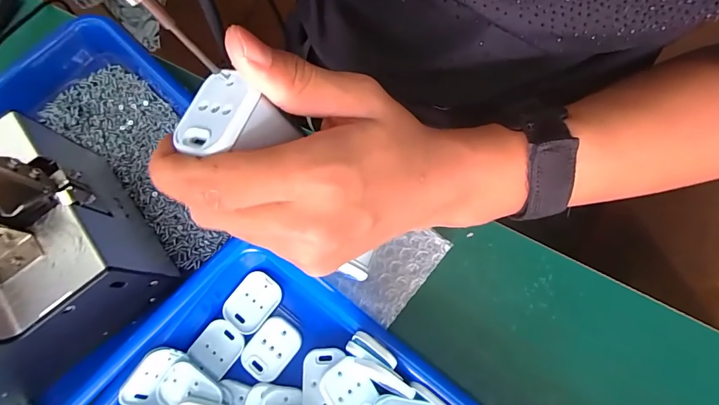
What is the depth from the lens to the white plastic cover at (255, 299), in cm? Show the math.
Edges: (272, 278), (233, 325)
True size parallel to the image plane ≈ 4.2 cm
Size in the image = √((272 - 233)² + (325 - 278)²) = 61 px
Focal length ≈ 380 px
Distance = focal length · true size / size in the image = 380 · 4.2 / 61 = 26.2 cm
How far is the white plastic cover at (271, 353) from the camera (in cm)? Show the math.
Edges: (290, 323), (250, 374)
True size parallel to the image plane ≈ 4.3 cm
Size in the image = √((290 - 250)² + (374 - 323)²) = 65 px
Distance = focal length · true size / size in the image = 380 · 4.3 / 65 = 25.1 cm
